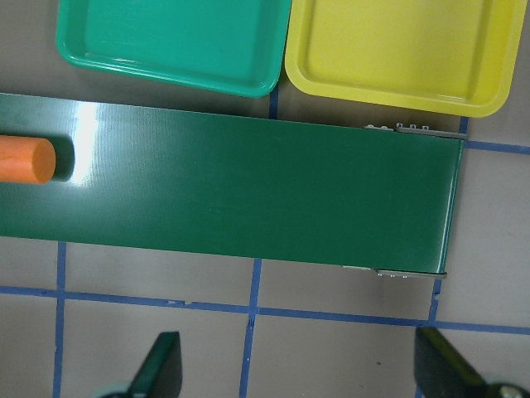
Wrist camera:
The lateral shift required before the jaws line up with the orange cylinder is 0.245 meters to the left.
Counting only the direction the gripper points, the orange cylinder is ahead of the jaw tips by 0.221 meters.
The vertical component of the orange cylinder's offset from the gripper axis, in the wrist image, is 0.074 meters up.
